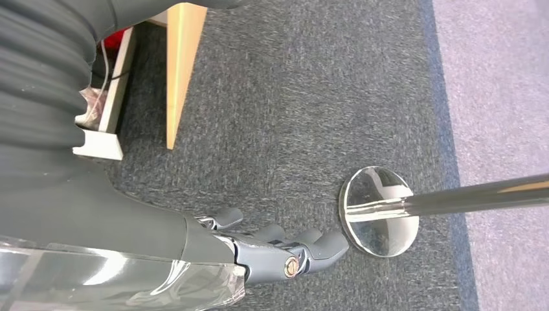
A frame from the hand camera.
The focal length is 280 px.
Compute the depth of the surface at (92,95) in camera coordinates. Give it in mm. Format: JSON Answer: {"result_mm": 826}
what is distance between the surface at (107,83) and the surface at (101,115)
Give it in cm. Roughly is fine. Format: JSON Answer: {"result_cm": 11}
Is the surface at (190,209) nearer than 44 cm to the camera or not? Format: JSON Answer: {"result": false}
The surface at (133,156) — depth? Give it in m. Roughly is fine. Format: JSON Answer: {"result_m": 0.95}
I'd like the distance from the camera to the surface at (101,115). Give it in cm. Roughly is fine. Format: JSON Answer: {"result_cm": 84}
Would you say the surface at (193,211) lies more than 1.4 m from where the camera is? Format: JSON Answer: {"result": false}
